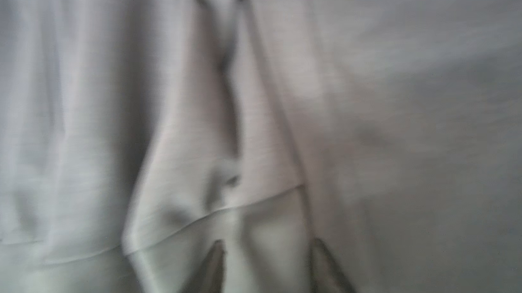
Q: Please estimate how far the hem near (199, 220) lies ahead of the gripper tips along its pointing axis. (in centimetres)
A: 1.4 cm.
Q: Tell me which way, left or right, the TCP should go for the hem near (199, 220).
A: Left.
